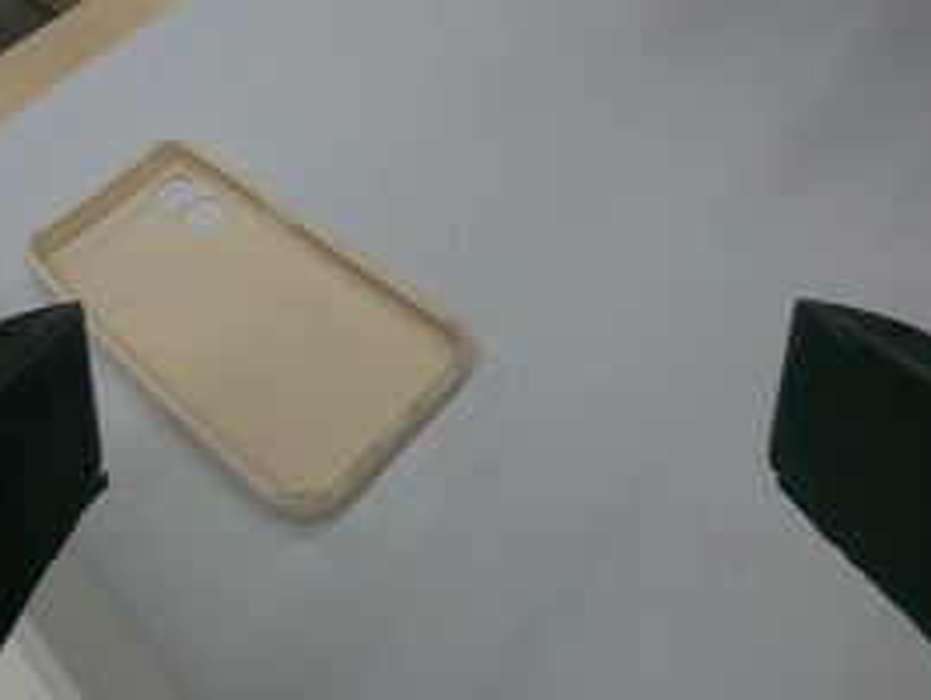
Q1. Give me the range from the camera to the case. Give it in cm. Digits only.
A1. 26.5

Q2. Could a parallel gripper set to 4 centimeters close around the case?
A2. no

